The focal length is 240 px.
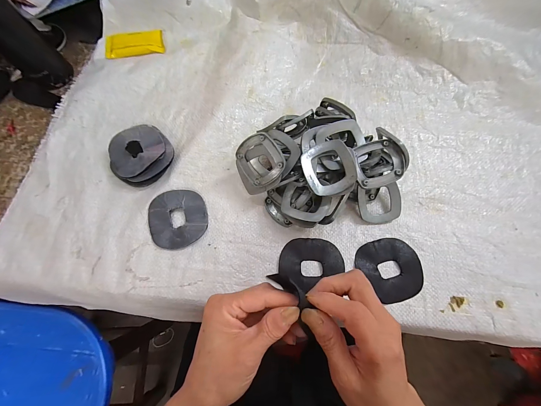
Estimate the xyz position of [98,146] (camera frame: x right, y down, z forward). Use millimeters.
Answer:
(-266, -88, 367)

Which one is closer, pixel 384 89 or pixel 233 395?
pixel 233 395

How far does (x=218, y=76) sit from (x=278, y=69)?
4.03 inches

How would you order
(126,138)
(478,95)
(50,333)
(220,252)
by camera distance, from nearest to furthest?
(220,252), (126,138), (478,95), (50,333)

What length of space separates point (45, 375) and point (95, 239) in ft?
1.407

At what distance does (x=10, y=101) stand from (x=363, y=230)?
603mm

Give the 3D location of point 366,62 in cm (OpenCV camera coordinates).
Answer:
(16.7, -24.5, 41.4)

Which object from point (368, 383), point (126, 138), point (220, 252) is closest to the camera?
point (368, 383)

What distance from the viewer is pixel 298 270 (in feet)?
0.987

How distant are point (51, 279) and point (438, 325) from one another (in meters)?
0.483

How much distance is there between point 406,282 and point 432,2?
505mm

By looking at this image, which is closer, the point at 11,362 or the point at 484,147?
the point at 484,147

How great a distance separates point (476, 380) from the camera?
2.902ft

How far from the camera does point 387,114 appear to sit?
38.5 cm

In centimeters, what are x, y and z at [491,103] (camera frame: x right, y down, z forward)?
(35.9, -16.1, 38.6)

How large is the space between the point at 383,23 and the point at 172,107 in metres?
0.382

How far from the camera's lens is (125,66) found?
413 mm

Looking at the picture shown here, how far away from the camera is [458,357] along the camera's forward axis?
0.907 metres

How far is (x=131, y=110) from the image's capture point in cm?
39.1

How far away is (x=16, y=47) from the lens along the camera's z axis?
34.0 centimetres

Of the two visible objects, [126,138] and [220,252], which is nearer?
[220,252]

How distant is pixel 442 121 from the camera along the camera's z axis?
0.380 m

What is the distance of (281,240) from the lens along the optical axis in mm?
318
